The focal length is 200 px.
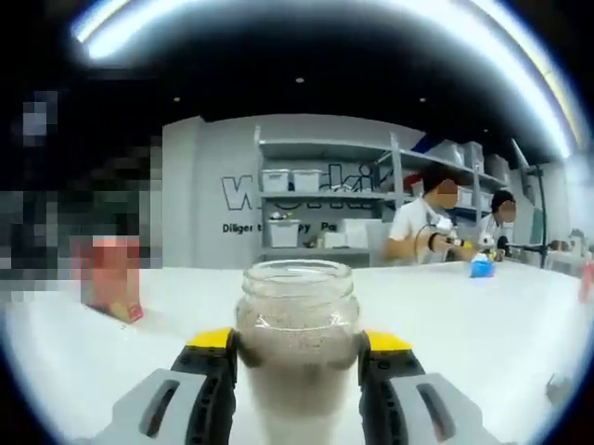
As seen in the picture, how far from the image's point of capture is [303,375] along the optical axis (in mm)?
74

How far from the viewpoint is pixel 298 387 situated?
0.075 m
